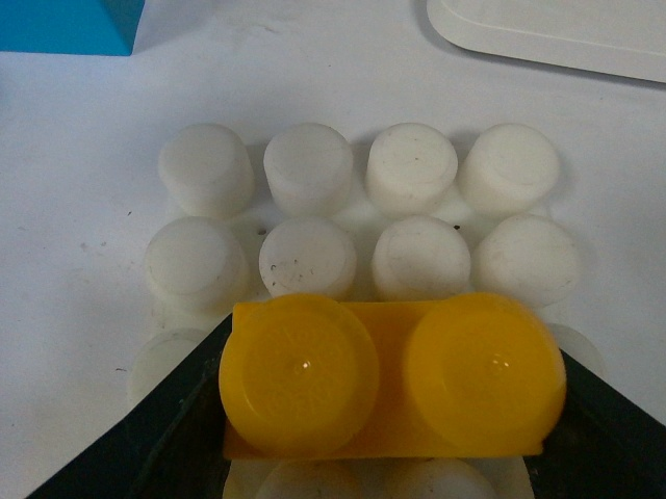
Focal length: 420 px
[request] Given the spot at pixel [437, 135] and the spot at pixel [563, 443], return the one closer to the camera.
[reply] The spot at pixel [563, 443], I think.
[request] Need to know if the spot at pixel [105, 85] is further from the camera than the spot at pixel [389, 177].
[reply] Yes
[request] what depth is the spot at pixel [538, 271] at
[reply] Estimated at 0.106 metres.
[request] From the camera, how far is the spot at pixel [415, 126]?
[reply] Maybe 0.118 metres.
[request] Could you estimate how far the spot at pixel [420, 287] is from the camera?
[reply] The camera is 0.102 metres from the spot at pixel [420, 287].
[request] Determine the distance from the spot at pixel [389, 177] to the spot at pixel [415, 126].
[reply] They're about 0.019 metres apart.
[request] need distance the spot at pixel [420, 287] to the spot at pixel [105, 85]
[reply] ~0.129 metres
